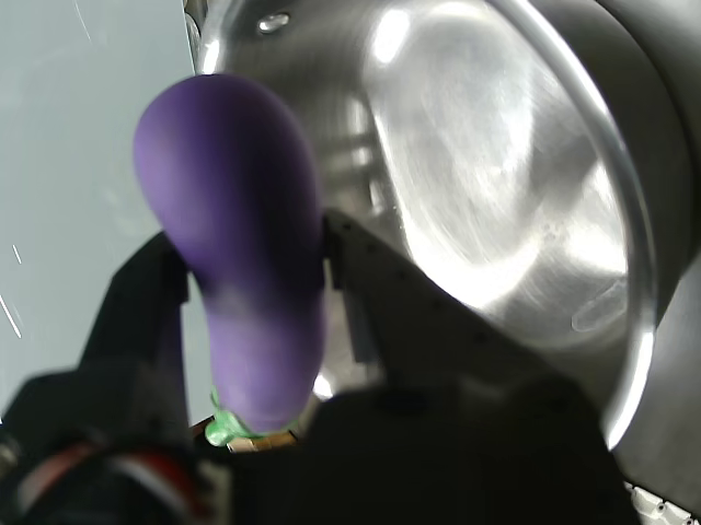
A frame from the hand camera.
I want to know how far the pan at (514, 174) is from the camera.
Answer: ~8 inches
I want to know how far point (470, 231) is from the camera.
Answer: ~9 inches
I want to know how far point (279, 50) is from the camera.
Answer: ~8 inches
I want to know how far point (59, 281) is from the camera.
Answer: ~15 inches
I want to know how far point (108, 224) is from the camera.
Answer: ~15 inches
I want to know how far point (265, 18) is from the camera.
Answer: ~7 inches
